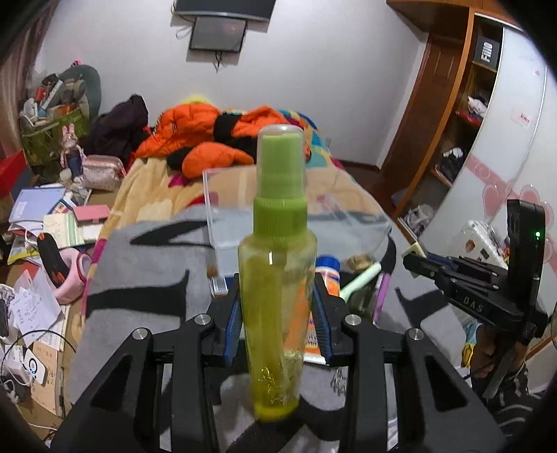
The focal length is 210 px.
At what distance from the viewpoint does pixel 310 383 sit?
177 millimetres

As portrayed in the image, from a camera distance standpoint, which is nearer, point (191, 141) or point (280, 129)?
point (280, 129)

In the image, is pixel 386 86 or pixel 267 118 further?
pixel 386 86

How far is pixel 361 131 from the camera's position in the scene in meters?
2.109

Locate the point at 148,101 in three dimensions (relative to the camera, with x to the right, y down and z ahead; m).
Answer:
(-1.037, -0.981, 1.258)

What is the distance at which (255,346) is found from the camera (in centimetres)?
9.2

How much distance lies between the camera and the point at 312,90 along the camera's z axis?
5.388 ft

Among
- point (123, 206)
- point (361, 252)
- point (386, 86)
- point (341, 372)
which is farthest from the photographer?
point (386, 86)

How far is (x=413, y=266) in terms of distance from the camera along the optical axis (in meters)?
0.188

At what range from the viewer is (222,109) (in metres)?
1.559

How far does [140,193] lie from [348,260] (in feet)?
1.957

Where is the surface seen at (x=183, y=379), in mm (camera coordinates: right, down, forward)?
(-27, 45, 45)

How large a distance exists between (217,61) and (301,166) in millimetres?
1757

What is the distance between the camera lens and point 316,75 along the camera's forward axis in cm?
154.0

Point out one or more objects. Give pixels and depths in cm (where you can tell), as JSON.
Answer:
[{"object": "yellow-green spray bottle", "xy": [277, 279], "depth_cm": 8.1}, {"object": "wardrobe", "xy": [505, 146]}]

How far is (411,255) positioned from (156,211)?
1.825ft

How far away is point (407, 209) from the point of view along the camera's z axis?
59.01 inches

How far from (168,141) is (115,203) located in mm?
286
